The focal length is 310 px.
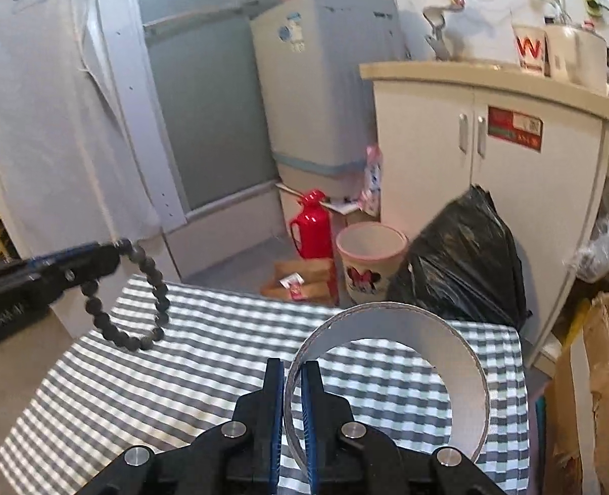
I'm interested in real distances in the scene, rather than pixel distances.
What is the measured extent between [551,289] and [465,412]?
2.508 feet

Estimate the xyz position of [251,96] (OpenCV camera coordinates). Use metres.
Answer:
(-0.225, -0.683, 1.279)

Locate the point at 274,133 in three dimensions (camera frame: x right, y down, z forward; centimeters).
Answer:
(-12.8, -50.6, 131.3)

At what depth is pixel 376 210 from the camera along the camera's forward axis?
113.6cm

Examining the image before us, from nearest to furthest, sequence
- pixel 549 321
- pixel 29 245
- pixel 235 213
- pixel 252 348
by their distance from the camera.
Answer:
pixel 252 348 < pixel 549 321 < pixel 29 245 < pixel 235 213

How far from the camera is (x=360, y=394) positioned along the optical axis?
0.274m

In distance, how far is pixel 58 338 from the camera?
1178 mm

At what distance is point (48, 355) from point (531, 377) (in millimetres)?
2016

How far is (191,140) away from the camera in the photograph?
1.226 meters

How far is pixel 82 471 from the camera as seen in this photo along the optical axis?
0.199 meters

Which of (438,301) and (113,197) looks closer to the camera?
(438,301)

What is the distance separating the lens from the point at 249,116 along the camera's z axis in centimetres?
131.5

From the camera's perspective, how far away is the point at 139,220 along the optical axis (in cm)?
113.9

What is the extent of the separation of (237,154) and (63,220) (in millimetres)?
804

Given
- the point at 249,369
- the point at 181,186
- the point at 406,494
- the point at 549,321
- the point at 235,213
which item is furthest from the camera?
the point at 235,213

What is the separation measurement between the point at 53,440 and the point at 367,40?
4.269 ft

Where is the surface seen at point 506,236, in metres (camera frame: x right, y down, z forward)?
(0.463, -0.040, 0.613)

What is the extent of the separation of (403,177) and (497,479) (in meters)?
0.917

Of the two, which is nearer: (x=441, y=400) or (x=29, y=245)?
(x=441, y=400)

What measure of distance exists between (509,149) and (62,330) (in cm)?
195.8

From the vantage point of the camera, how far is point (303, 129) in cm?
111.9

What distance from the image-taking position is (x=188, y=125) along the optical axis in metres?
1.189

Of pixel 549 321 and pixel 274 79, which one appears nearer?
pixel 549 321
